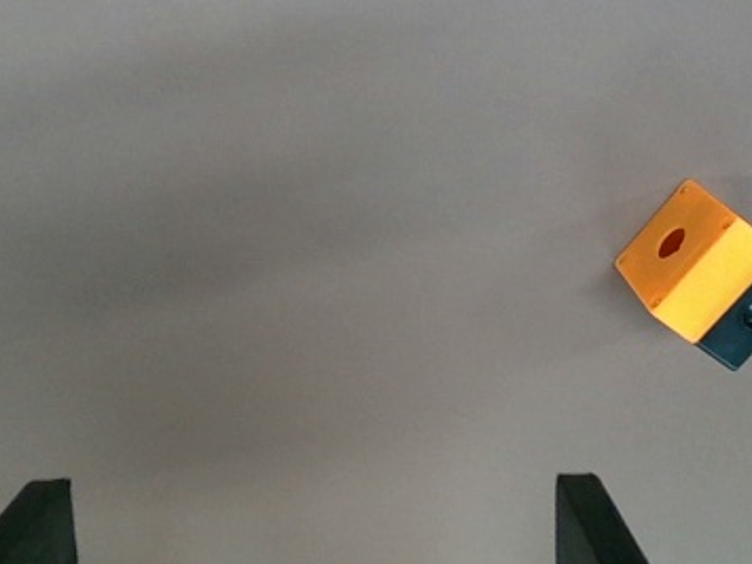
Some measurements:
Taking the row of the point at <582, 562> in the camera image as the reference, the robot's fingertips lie above it.
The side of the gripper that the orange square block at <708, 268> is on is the right.
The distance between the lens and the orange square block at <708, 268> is 45.0 centimetres.
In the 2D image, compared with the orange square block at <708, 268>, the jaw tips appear lower.
